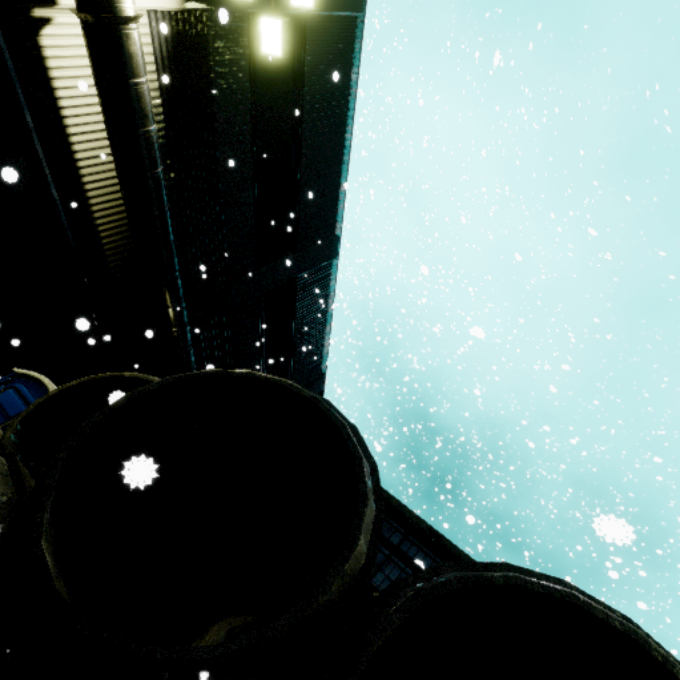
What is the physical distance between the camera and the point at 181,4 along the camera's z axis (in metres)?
9.58

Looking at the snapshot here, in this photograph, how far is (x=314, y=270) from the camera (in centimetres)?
1806

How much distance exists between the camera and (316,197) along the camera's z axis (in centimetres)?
1605

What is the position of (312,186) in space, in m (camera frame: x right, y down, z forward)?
(-1.04, -5.41, 15.62)

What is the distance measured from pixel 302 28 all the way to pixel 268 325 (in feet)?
31.8

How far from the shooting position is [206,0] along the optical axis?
9943 mm

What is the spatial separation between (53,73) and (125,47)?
5.88ft

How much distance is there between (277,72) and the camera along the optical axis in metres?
12.6

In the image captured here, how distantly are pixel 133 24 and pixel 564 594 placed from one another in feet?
33.8

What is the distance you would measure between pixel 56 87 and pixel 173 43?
2.84m

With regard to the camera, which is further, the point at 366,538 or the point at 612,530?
the point at 366,538

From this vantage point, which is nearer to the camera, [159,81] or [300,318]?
[159,81]

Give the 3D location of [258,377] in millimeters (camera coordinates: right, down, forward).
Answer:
(-605, 281, 3109)

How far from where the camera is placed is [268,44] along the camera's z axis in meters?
9.76

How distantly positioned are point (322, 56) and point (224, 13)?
8.70 meters

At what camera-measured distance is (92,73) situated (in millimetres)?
8338

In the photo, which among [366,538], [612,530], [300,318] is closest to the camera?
[612,530]

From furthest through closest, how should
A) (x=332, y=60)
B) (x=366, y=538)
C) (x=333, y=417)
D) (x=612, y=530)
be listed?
1. (x=332, y=60)
2. (x=333, y=417)
3. (x=366, y=538)
4. (x=612, y=530)

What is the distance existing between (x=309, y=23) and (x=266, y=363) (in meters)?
11.9

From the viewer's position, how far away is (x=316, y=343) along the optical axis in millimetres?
20961

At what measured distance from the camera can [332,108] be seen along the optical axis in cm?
1465

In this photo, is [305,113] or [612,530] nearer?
[612,530]

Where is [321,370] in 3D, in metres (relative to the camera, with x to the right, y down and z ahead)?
(-1.04, 1.69, 22.69)
